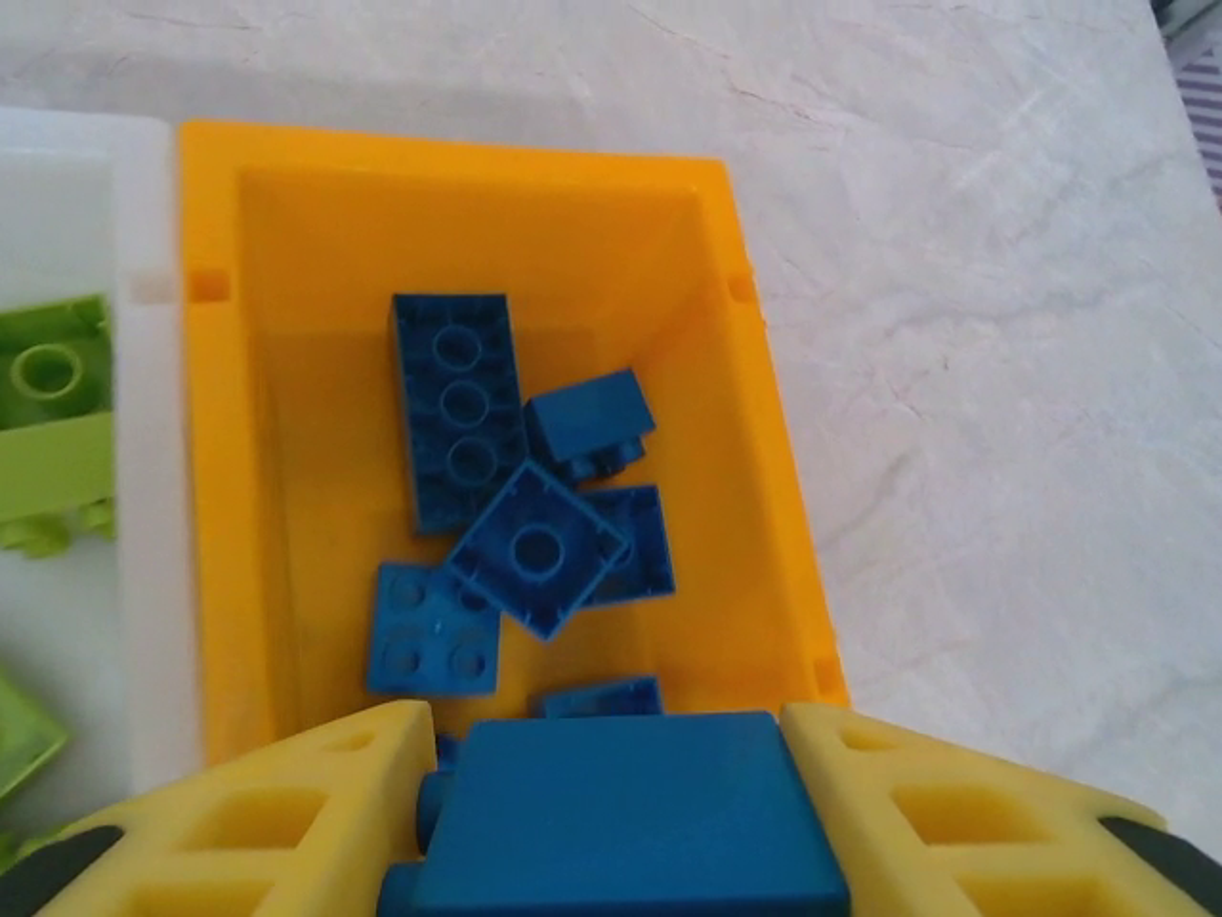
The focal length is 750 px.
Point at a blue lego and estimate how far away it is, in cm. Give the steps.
Location: (464, 428)
Opposite edges: (406, 415), (520, 402)
Apparent span = √((520 - 406)² + (415 - 402)²) = 115 px
Actual span ≈ 3.0 cm
Depth = focal length · actual span / apparent span = 750 · 3.0 / 115 = 19.6 cm
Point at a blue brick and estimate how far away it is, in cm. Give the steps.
Location: (434, 644)
Opposite edges: (373, 626), (497, 637)
Apparent span = √((497 - 373)² + (637 - 626)²) = 124 px
Actual span ≈ 3.0 cm
Depth = focal length · actual span / apparent span = 750 · 3.0 / 124 = 18.1 cm
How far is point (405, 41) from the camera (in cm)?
25.0
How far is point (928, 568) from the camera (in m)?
0.268
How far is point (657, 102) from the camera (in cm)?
27.9
